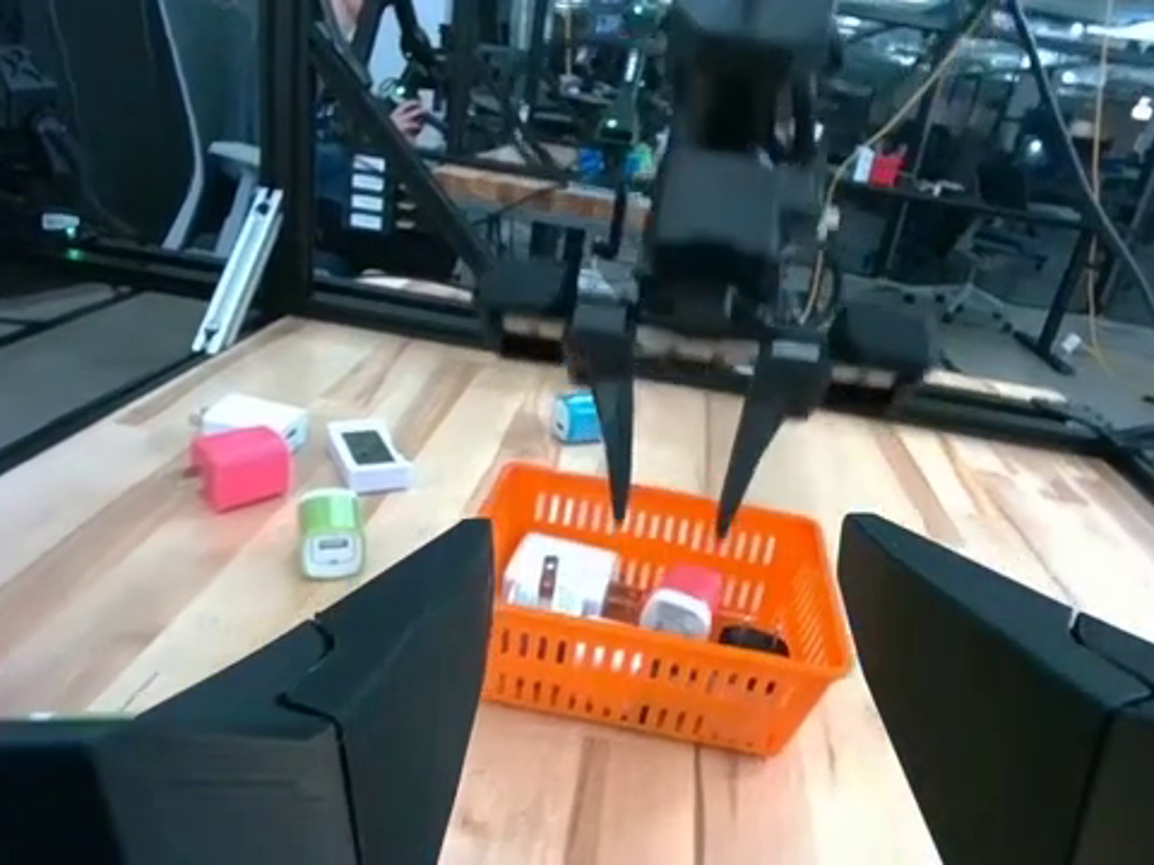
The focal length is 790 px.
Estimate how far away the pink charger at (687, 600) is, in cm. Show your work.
Real span ≈ 2.8 cm
Edges: (651, 592), (714, 607)
Span in pixels = √((714 − 651)² + (607 − 592)²) = 65 px
Distance = focal length × real span ÷ span in pixels = 790 × 2.8 ÷ 65 = 34.0 cm
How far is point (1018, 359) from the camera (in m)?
3.622
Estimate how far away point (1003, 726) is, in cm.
7.0
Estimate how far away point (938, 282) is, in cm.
391.7
